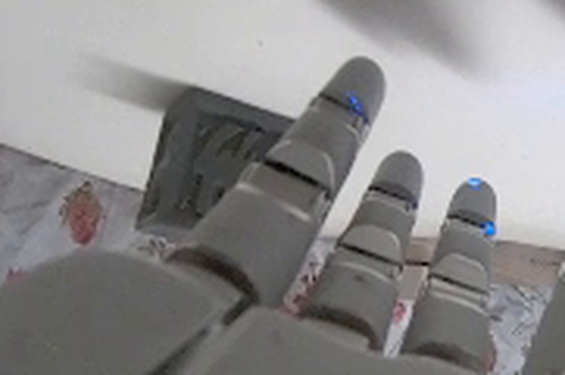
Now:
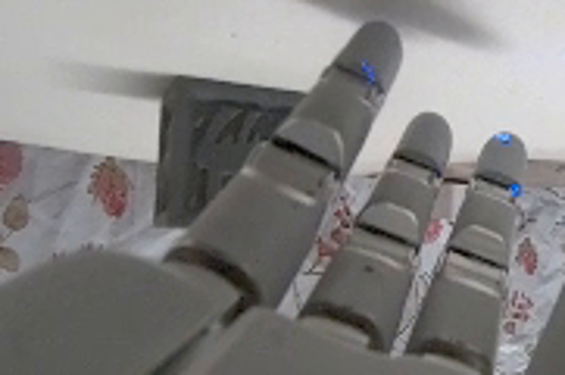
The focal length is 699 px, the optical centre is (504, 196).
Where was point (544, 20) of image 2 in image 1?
[544, 66]
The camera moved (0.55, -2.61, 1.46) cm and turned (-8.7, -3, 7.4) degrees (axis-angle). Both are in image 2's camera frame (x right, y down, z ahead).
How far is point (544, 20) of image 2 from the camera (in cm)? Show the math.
In image 1: (544, 66)
Lens distortion: small, but non-square pixels can throw off triangulation
Depth by eye: about 19.1 cm
